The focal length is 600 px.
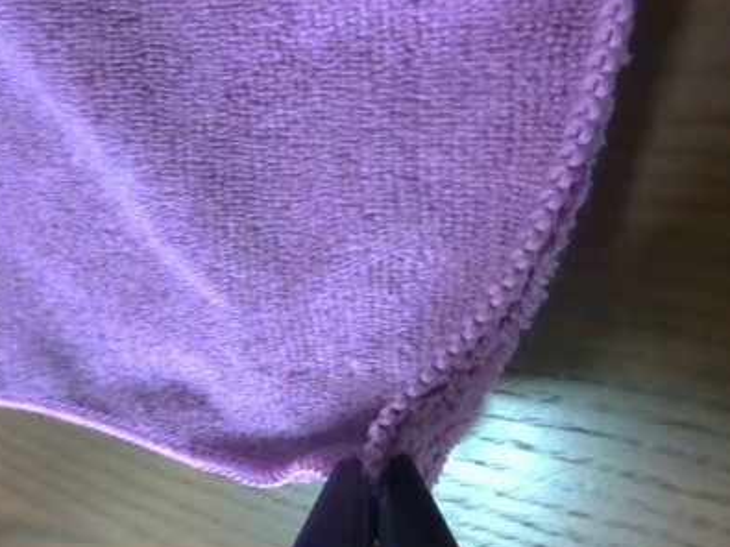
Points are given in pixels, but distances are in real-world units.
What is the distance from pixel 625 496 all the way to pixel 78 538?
17.2 cm

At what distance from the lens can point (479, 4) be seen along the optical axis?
81 mm

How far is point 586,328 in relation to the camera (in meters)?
0.092

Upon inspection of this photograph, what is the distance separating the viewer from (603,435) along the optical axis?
9.6 cm

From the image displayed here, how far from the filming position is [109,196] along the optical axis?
126 millimetres

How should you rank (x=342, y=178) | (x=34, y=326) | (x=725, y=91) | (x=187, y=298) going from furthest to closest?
(x=34, y=326) → (x=187, y=298) → (x=342, y=178) → (x=725, y=91)

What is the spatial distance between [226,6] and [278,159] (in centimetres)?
2.6

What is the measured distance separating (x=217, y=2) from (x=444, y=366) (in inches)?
2.81

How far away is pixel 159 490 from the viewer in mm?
161

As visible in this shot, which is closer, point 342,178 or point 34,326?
point 342,178

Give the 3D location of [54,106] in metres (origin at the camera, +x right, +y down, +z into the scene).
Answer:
(-0.063, -0.034, 0.121)

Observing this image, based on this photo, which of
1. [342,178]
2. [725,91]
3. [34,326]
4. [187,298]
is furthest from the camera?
[34,326]

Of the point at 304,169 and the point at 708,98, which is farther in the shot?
the point at 304,169

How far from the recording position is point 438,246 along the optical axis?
3.78 inches

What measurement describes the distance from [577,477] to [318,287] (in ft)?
0.181

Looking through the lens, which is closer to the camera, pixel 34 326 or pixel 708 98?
pixel 708 98

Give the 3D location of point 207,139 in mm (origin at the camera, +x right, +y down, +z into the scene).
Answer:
(-28, -24, 108)

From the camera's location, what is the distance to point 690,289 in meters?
0.083

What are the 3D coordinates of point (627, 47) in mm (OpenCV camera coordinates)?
(34, -29, 77)

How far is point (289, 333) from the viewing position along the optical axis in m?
0.113

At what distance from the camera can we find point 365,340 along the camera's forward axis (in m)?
0.107

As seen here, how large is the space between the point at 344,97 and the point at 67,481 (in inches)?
6.08

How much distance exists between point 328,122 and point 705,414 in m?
0.073
